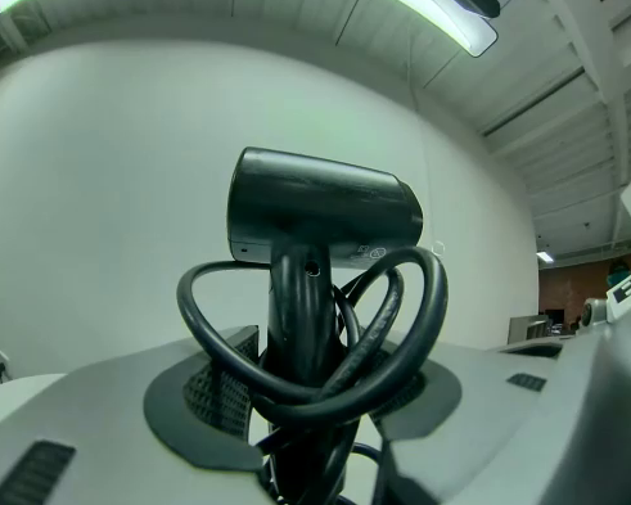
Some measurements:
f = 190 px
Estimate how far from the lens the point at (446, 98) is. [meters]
1.215 m
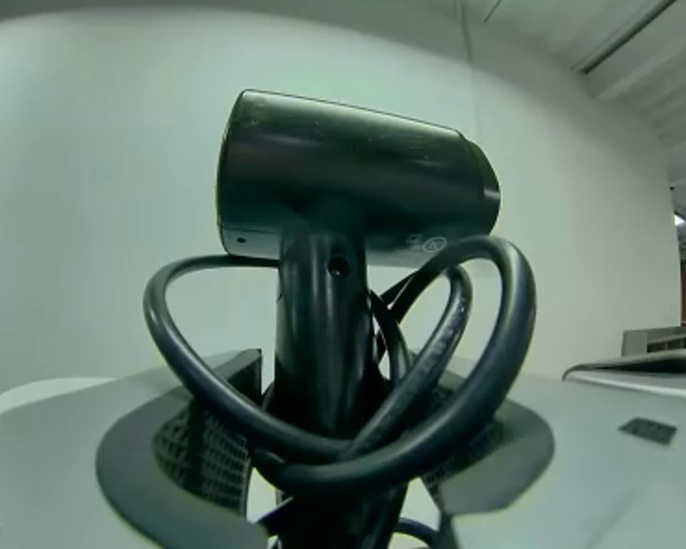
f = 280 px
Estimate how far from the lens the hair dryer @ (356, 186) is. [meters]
0.101 m
